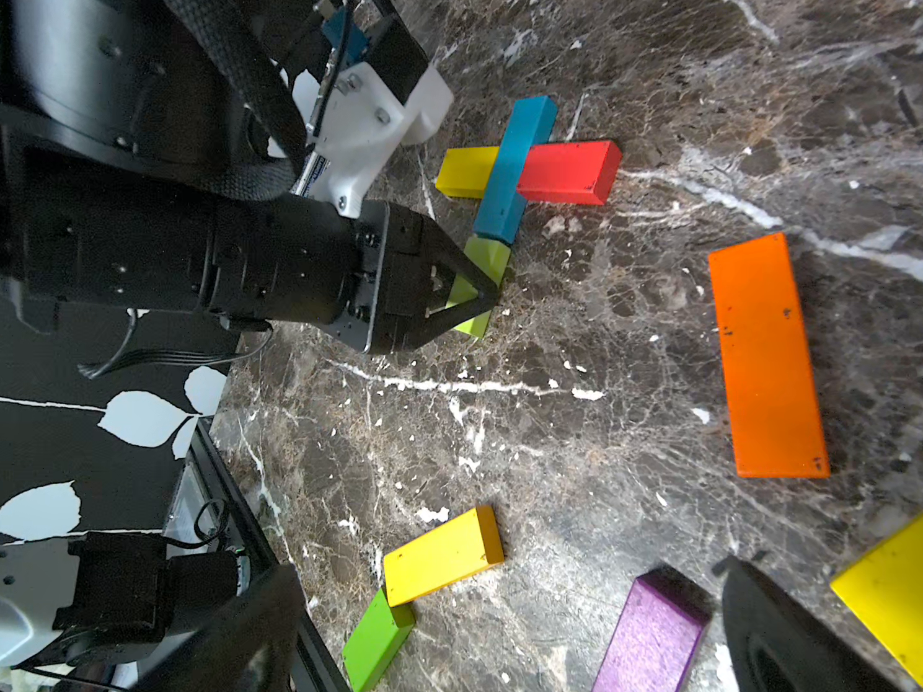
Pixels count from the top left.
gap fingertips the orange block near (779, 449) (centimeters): 11.8
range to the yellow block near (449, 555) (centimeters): 24.3
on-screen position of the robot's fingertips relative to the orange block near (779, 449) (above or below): below
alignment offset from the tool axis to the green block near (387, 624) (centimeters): 7.5 to the left, 17.8 down
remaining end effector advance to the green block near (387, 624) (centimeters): 10.1
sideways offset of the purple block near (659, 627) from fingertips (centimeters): 6.2 to the right
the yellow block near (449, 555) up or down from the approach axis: down
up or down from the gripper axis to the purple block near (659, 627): down
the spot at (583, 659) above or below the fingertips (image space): below
